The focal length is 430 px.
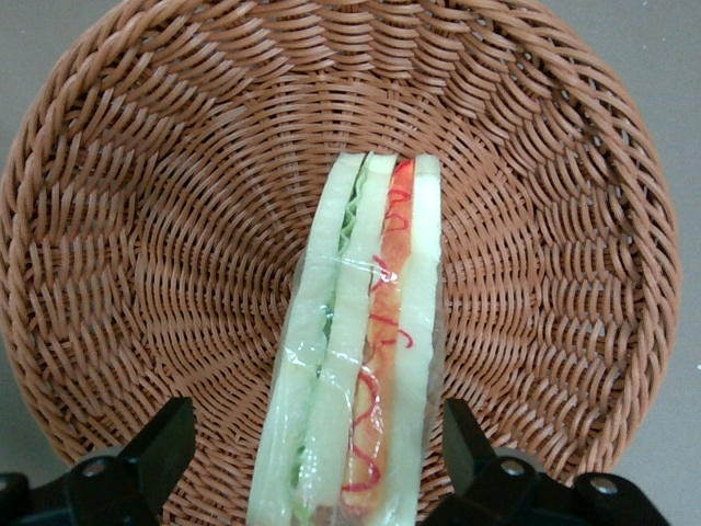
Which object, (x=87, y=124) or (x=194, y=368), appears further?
(x=194, y=368)

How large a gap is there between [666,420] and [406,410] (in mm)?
205

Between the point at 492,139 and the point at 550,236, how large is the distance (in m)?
0.056

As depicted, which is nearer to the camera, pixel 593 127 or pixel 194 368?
pixel 593 127

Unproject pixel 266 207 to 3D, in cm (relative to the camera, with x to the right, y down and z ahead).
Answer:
(-4.4, -3.1, 21.4)

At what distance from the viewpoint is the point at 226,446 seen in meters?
0.246

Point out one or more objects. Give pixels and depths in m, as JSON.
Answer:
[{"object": "sandwich", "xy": [366, 350], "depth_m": 0.140}]

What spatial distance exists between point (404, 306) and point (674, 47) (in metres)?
0.189

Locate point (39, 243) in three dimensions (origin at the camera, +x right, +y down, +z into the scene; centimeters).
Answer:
(-14.2, -1.1, 19.1)

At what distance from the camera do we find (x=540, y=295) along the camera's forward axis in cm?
22.0

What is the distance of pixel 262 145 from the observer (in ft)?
0.682

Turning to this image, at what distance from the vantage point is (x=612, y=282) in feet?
0.615

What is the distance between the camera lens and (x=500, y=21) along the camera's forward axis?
6.12 inches

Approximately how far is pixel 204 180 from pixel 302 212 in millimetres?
53

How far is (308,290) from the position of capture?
15.3cm

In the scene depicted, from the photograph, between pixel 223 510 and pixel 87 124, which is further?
pixel 223 510

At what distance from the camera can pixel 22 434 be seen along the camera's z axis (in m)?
0.262

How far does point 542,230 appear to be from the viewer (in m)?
0.211
